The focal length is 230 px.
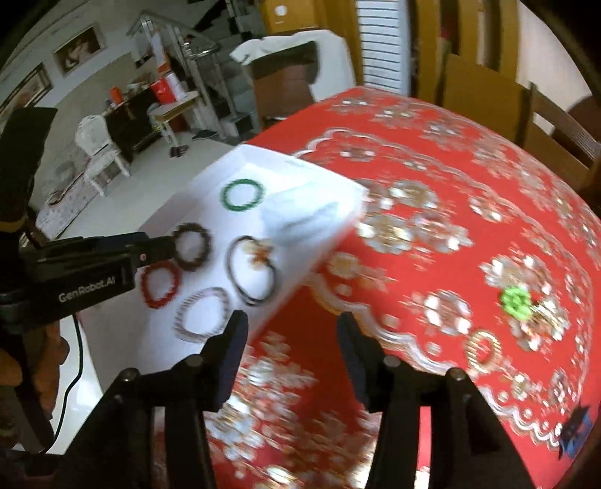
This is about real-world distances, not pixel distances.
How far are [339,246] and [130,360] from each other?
0.868ft

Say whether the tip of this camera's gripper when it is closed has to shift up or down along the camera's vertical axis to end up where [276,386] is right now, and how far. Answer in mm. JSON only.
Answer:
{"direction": "down", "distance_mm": 70}

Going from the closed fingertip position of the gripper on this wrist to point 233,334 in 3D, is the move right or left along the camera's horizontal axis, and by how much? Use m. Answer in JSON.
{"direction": "left", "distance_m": 0.027}

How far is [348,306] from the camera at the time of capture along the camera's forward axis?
7.64 inches

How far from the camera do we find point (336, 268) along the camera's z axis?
216 mm

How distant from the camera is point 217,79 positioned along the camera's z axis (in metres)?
1.650

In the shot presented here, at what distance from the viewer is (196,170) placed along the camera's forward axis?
180.5 cm

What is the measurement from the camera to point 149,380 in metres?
0.065

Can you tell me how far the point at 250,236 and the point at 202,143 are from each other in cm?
239.1

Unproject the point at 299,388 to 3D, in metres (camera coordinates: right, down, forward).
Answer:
(0.008, 0.106, 0.164)

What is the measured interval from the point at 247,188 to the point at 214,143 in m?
2.157

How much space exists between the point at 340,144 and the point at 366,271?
0.741ft

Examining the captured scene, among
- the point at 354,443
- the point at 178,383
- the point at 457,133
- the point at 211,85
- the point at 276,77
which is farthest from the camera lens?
the point at 211,85

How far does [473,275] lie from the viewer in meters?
0.181

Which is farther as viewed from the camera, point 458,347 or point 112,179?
point 112,179

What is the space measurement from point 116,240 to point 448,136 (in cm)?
51.2

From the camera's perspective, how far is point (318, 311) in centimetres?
19.7

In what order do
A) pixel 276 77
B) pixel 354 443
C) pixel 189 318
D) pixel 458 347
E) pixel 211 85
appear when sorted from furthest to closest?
pixel 211 85 > pixel 276 77 > pixel 189 318 > pixel 458 347 > pixel 354 443

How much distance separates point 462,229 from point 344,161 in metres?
0.184

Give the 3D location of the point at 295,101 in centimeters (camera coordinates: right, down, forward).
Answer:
(2.2, -69.4, 85.8)

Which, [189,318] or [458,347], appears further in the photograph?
[189,318]

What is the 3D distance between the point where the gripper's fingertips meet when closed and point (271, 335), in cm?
7.3

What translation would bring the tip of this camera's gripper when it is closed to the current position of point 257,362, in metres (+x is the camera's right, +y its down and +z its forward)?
(-0.030, 0.054, 0.053)

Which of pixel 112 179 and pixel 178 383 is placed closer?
pixel 178 383

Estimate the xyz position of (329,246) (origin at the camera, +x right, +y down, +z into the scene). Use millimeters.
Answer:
(37, -10, 213)

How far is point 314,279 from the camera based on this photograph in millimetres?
214

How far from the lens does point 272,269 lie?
223 millimetres
